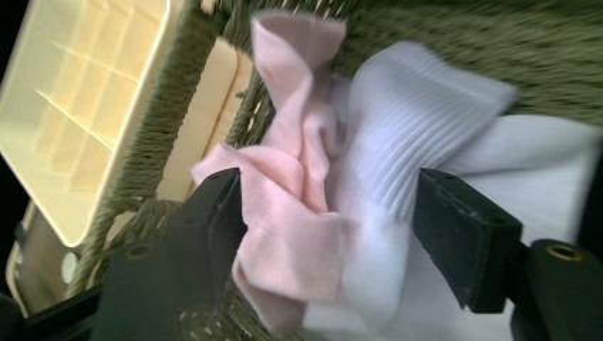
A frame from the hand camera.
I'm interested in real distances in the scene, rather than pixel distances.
est. distance point x=485, y=213 to point x=464, y=83: 10 cm.
point x=353, y=66 distance from point x=538, y=22: 10 cm.
depth of point x=353, y=66: 20 cm.
point x=154, y=176 to point x=384, y=183 dist: 10 cm.
estimated depth of point x=384, y=183: 11 cm.
point x=464, y=83 z-depth: 15 cm.
camera range to point x=485, y=213: 7 cm.
point x=538, y=22 observed depth: 15 cm.
